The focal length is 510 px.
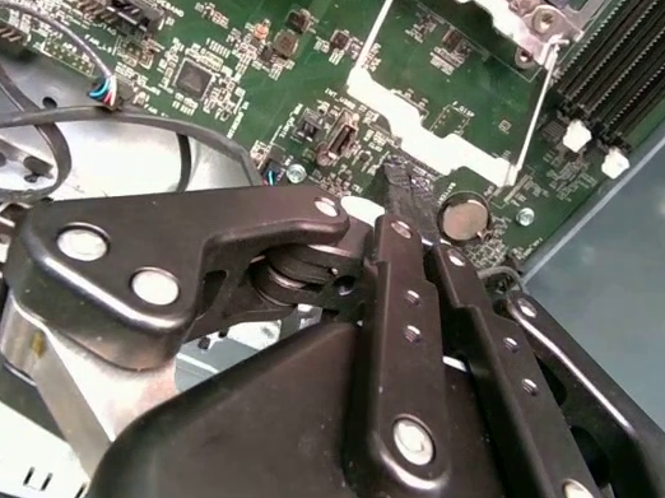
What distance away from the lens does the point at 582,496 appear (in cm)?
6.6

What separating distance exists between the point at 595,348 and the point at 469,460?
12.7cm

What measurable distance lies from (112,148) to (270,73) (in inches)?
3.29

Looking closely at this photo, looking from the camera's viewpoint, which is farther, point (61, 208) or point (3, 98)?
point (3, 98)

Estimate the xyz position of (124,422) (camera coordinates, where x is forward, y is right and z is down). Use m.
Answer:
(0.064, -0.026, 0.021)

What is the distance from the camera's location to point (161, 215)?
3.34 inches

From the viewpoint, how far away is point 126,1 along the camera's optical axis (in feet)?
0.552

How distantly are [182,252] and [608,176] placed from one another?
0.625 feet

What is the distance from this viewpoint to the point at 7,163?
0.747ft

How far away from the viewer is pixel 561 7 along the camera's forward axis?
167 millimetres

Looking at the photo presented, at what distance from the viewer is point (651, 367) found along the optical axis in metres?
0.154

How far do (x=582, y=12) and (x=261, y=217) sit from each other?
146mm

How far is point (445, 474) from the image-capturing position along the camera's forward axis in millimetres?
61

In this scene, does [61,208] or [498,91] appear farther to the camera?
[498,91]

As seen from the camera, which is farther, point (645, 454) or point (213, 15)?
point (213, 15)

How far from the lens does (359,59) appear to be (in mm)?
182

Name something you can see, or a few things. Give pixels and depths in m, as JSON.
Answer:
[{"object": "green motherboard", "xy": [208, 8], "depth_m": 0.176}, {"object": "coin battery", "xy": [464, 218], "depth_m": 0.213}]

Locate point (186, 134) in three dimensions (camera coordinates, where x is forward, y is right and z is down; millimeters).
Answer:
(197, -56, -44)
